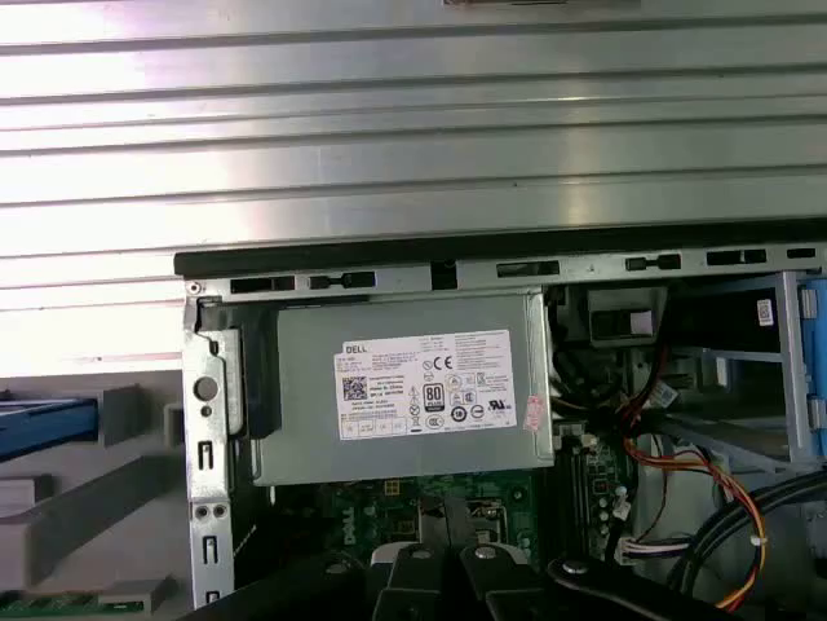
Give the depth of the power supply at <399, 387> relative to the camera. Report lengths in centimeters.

about 22.3 centimeters

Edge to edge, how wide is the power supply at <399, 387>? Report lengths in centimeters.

about 7.5 centimeters

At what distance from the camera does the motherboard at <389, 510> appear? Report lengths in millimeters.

about 357 millimeters

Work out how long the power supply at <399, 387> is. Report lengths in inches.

about 4.6 inches

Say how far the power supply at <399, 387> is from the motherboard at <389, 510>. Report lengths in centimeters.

about 17.1 centimeters

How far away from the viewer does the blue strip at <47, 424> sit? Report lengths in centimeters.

about 28.9 centimeters

